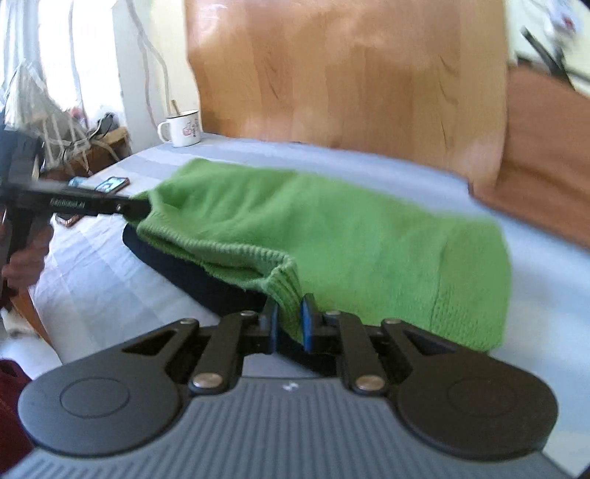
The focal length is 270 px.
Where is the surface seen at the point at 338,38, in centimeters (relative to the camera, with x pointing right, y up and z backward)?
(9.9, 38.6, -42.4)

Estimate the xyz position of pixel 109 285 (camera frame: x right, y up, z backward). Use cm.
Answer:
(-19.2, -5.3, -24.6)

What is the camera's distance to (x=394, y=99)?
1.448ft

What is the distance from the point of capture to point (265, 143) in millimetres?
623

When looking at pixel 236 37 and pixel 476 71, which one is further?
pixel 236 37

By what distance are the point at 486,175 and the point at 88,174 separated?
1.020 m

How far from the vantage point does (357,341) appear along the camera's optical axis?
7.5 cm

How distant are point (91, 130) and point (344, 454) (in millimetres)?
999

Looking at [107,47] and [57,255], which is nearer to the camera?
[57,255]

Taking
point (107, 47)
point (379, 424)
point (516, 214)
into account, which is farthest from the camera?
point (107, 47)

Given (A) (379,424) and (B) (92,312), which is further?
(B) (92,312)

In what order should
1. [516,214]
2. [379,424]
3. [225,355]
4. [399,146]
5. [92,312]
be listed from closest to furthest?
[379,424], [225,355], [92,312], [516,214], [399,146]

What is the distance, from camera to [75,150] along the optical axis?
2.041ft

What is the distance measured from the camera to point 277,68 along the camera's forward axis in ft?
1.757

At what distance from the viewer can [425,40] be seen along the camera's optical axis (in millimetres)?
341

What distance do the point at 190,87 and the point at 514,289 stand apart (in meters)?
0.881

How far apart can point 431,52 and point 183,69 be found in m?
0.686

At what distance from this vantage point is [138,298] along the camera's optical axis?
0.231 metres

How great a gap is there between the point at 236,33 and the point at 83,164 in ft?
1.928

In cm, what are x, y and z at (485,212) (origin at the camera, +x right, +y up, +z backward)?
(28.0, 3.4, -31.4)

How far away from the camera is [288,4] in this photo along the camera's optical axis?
16.57 inches

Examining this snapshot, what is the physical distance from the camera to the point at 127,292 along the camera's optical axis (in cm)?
23.8

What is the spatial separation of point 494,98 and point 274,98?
0.475 meters
